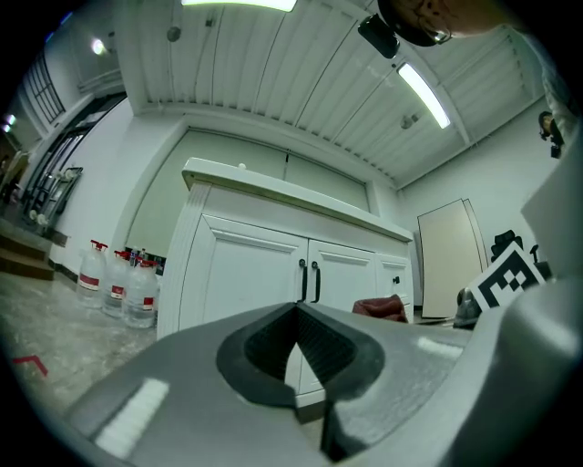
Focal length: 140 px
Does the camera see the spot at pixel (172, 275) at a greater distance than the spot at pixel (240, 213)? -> No.
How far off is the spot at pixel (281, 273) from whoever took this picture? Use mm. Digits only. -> 339
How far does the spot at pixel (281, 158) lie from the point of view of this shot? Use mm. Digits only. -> 2036
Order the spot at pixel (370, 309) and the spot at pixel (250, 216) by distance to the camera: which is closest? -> spot at pixel (370, 309)
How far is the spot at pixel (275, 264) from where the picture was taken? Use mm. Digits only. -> 341
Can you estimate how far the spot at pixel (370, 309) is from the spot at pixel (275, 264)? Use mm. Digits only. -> 241
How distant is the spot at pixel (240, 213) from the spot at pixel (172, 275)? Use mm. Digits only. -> 214
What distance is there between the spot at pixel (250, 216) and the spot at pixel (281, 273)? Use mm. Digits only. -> 166
